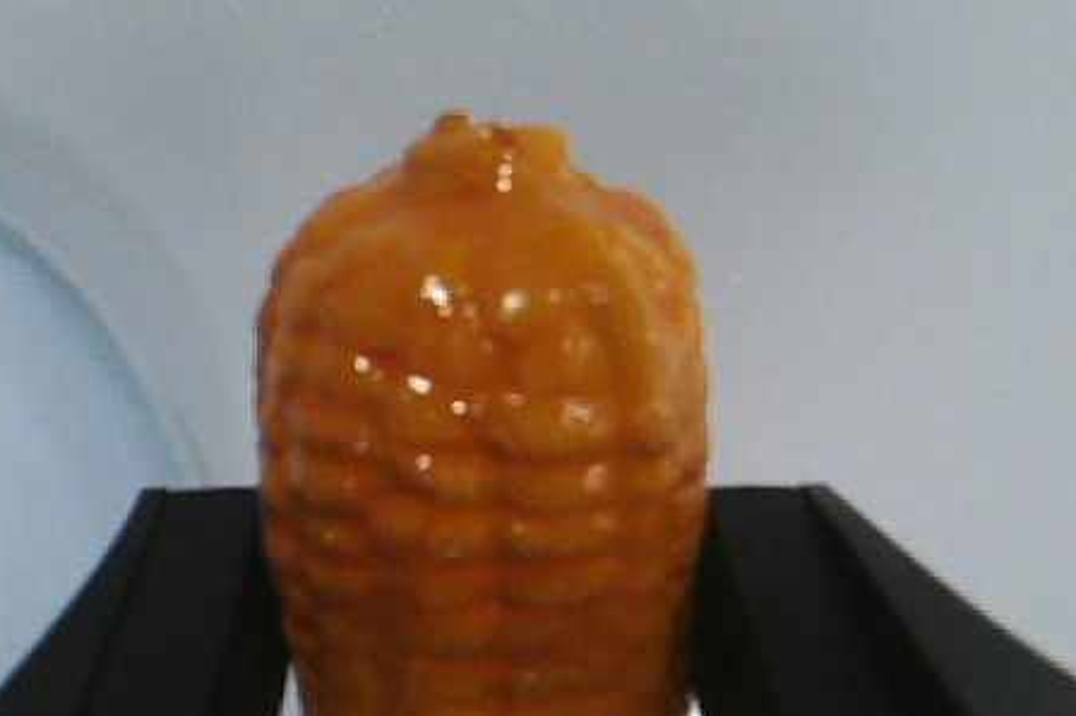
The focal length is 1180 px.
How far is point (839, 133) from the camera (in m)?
0.210
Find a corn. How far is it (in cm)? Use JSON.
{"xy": [486, 383], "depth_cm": 9.2}
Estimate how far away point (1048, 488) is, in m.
0.211
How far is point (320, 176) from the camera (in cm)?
21.6
